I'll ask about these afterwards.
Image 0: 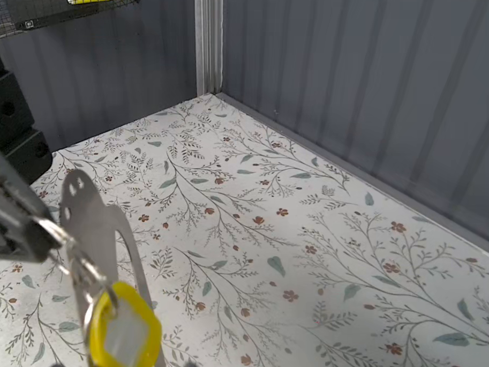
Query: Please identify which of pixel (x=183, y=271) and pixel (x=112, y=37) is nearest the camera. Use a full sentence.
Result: In this photo, of pixel (x=183, y=271) and pixel (x=112, y=37), the one closer to the camera is pixel (x=183, y=271).
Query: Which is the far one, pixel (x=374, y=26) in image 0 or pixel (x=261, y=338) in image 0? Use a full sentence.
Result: Depth comparison of pixel (x=374, y=26) in image 0 and pixel (x=261, y=338) in image 0: the farther is pixel (x=374, y=26) in image 0.
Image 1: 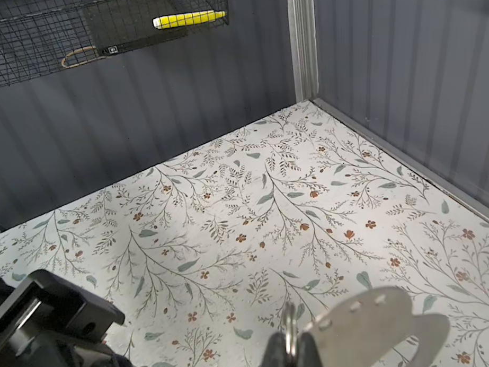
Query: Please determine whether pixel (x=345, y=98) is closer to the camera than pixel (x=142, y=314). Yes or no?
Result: no
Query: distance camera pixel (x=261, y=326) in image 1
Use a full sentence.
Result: Along the camera's viewing axis, pixel (x=261, y=326) in image 1 is 49.1 centimetres out.
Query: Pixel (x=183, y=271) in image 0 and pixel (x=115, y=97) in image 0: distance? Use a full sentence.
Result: The 3D distance between pixel (x=183, y=271) in image 0 and pixel (x=115, y=97) in image 0 comes to 47.9 centimetres.
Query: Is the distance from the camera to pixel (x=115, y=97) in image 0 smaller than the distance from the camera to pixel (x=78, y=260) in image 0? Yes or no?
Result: no
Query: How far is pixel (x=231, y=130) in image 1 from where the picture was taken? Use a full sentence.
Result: Pixel (x=231, y=130) in image 1 is at a depth of 90.8 centimetres.
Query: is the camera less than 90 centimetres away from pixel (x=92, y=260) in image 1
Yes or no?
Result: yes
